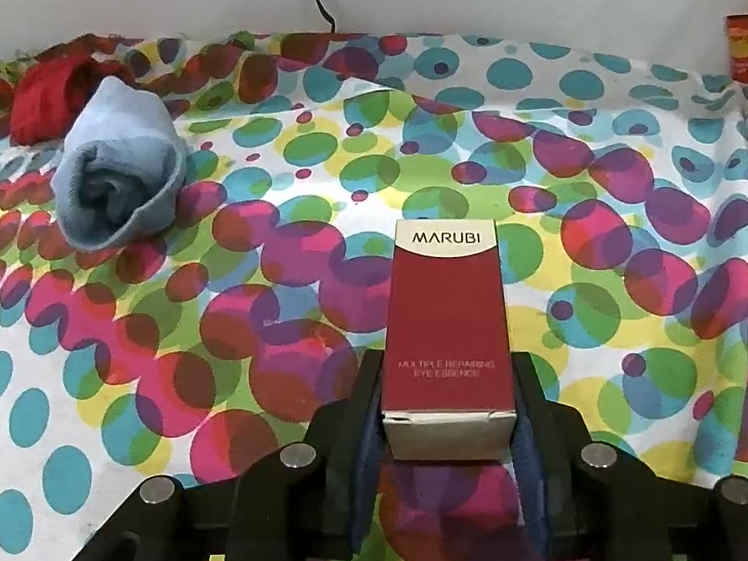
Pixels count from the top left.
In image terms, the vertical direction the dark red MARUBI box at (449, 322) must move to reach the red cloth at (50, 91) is up.
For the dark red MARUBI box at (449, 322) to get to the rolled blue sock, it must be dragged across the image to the left.
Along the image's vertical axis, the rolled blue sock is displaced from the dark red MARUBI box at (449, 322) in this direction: up.
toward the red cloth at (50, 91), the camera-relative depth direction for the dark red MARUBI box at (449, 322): farther
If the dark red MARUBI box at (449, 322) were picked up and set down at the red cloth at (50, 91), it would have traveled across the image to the left.
